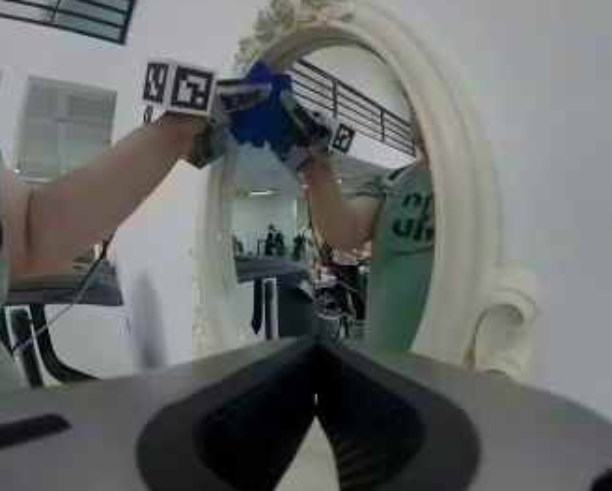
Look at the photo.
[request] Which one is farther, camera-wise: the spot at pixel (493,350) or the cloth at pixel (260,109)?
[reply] The cloth at pixel (260,109).
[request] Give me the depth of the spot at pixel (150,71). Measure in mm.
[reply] 304 mm.
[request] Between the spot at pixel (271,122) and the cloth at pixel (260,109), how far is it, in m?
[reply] 0.031 m.
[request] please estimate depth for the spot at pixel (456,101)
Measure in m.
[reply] 0.209 m.
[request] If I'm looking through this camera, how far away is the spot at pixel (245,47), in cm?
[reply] 41.4 cm.
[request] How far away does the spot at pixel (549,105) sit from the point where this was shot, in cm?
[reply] 17.3 cm.
